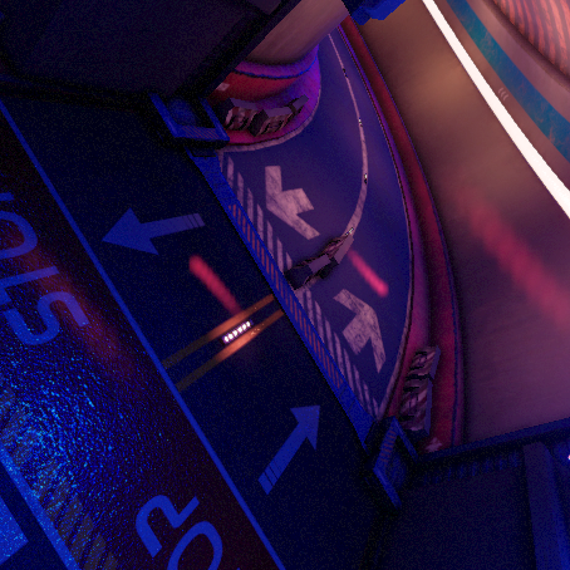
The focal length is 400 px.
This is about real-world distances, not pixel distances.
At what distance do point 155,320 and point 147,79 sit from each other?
5919 mm

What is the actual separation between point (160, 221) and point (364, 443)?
25.5ft

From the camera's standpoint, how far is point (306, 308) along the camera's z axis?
12002mm

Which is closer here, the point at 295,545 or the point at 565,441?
the point at 295,545

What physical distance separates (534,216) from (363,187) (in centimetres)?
972

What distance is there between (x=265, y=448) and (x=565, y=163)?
23745 mm

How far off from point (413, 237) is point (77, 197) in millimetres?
21386

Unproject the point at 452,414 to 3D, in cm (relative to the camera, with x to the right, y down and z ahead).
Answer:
(570, 438, 1342)

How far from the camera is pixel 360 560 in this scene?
353 inches

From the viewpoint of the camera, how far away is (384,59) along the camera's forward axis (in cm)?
3991

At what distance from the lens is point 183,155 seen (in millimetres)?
10749

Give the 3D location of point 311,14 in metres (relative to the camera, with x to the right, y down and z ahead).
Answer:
(0.92, -9.00, 13.16)

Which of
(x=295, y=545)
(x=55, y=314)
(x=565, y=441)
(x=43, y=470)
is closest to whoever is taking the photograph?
(x=43, y=470)

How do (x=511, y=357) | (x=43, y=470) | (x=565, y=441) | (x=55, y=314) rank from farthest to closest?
(x=511, y=357)
(x=565, y=441)
(x=55, y=314)
(x=43, y=470)

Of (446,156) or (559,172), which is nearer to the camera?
(559,172)

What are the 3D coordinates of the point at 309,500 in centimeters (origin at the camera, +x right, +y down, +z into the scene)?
(54, 457, 862)

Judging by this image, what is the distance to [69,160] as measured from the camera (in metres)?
7.88

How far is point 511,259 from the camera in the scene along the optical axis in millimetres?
20591

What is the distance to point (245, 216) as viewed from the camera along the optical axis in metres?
11.5

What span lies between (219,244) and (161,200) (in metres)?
1.73

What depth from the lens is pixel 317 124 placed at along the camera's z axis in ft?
68.4

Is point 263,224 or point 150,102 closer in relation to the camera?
point 150,102

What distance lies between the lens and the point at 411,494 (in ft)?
34.6
